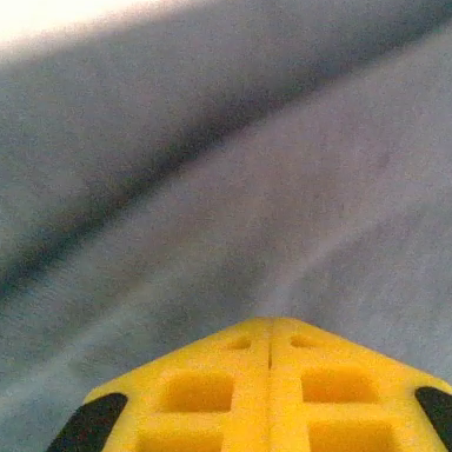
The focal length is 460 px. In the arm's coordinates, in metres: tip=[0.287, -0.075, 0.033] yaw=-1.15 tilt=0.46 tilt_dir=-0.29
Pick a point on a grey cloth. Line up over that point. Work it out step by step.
Grey cloth: pixel (383, 152)
Spot straight below the gripper: (250, 311)
Gap right in the picture ≈ 0.034 m
Gap up in the picture ≈ 0.036 m
Picture right, in the arm's axes = (cos(yaw), sin(yaw)) = (cos(-1.15), sin(-1.15)) = (0.408, -0.913)
Picture up, in the arm's axes = (-sin(yaw), cos(yaw)) = (0.913, 0.408)
Move = gap right · picture right + gap up · picture up = 0.034 · (0.408, -0.913) + 0.036 · (0.913, 0.408) = (0.047, -0.016) m
Goal = tip + move = (0.287, -0.075) + (0.047, -0.016) = (0.334, -0.091) m
Length of the move = √(0.047² + (-0.016)²) = 0.050 m
Lined up to begin with (within 0.02 m)? 0.050 ≥ 0.02, so no
